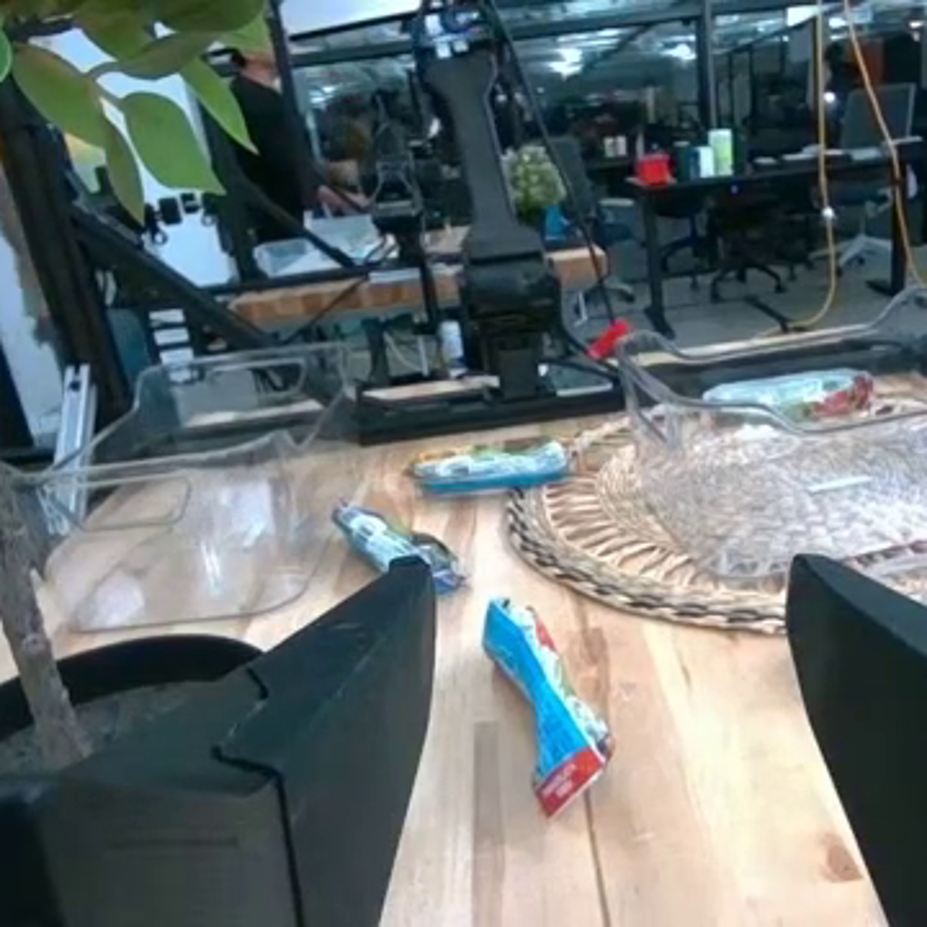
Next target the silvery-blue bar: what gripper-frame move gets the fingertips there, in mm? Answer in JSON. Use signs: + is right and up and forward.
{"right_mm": -11, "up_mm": -157, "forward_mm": 189}
